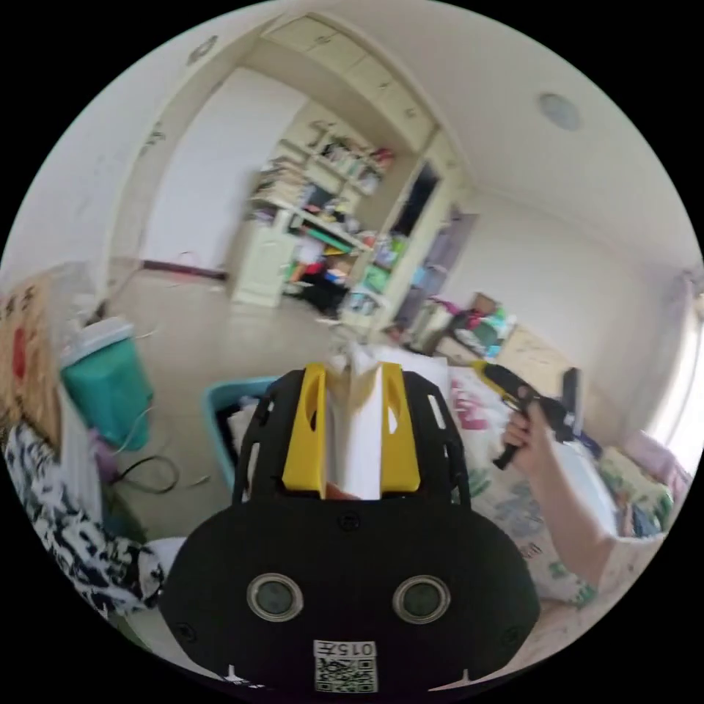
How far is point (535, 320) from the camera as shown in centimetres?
220.5

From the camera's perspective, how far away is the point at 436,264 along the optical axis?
9.523 ft

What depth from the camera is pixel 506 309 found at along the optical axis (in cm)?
231.5

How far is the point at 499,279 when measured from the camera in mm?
2504

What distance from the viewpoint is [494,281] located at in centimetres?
254.5

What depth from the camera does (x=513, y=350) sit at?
7.659 feet

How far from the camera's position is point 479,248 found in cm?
261.2

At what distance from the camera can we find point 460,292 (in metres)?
2.847

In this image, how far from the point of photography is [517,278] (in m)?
2.342
